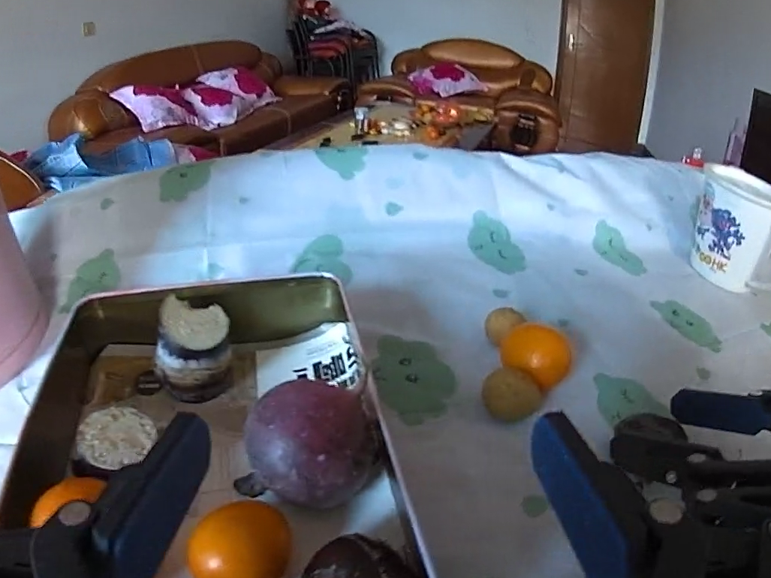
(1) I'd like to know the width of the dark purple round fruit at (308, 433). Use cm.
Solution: I'd put it at 5.0cm.
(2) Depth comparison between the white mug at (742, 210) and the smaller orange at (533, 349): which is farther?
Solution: It's the white mug.
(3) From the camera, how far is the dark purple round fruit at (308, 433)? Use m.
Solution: That's 0.154m.
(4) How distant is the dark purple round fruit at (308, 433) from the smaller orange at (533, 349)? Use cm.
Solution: That's roughly 12.9cm.
